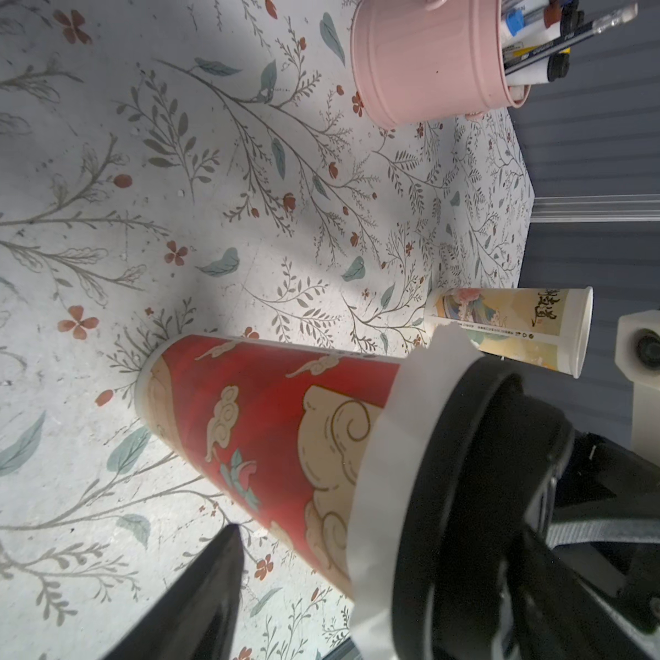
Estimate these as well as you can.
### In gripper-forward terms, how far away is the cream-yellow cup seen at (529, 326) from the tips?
10.7 in.

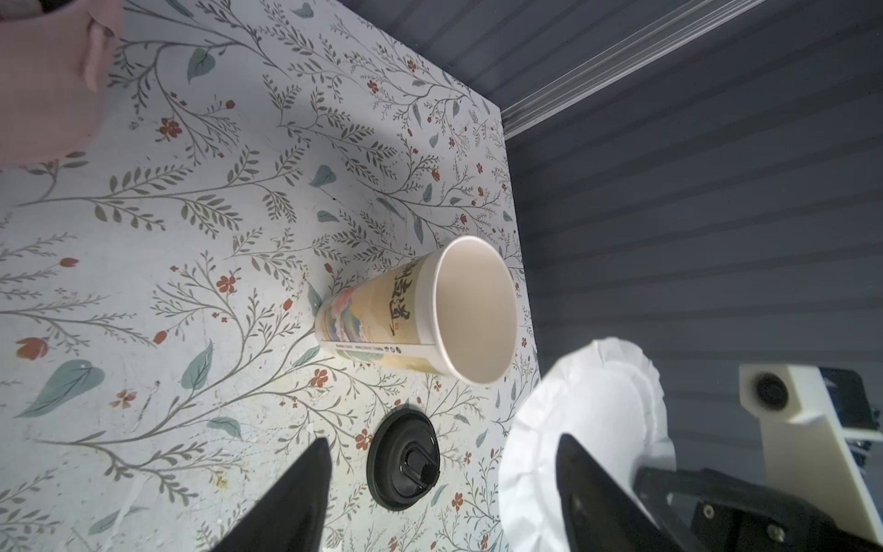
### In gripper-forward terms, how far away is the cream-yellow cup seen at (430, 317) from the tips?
2.9 in.

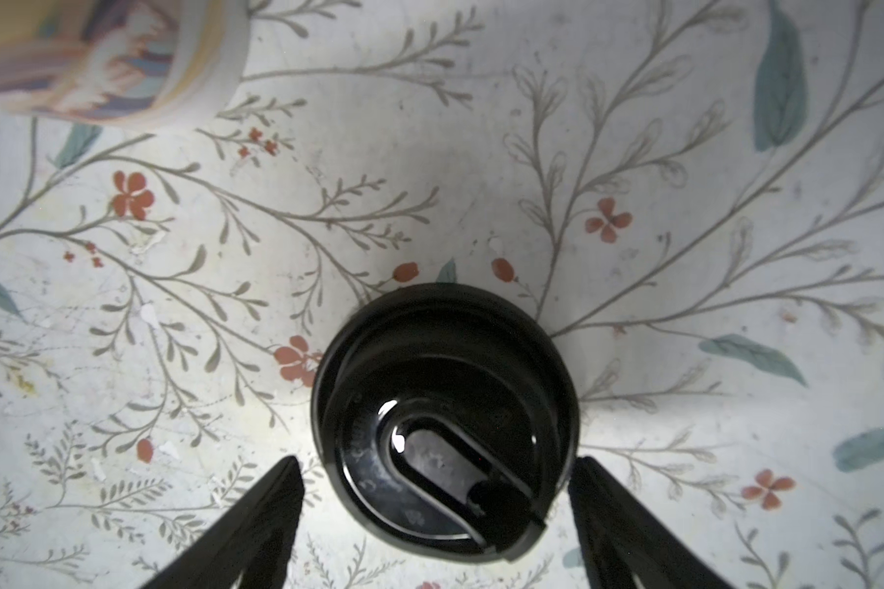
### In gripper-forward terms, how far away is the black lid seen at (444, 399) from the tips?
0.4 in.

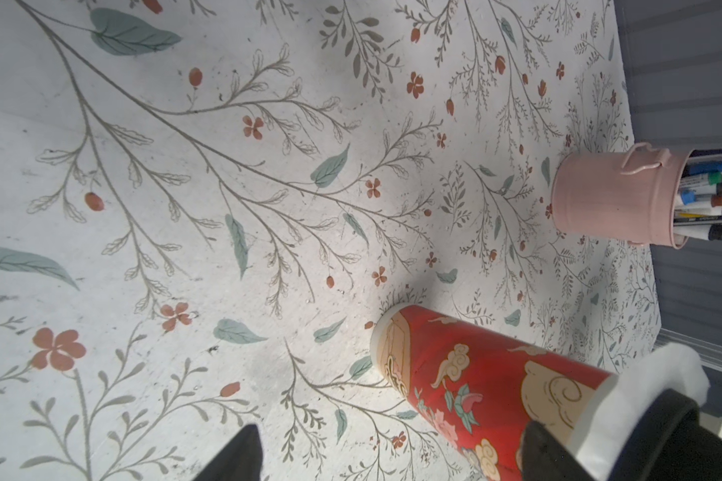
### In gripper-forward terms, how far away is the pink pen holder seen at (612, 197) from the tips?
10.6 in.

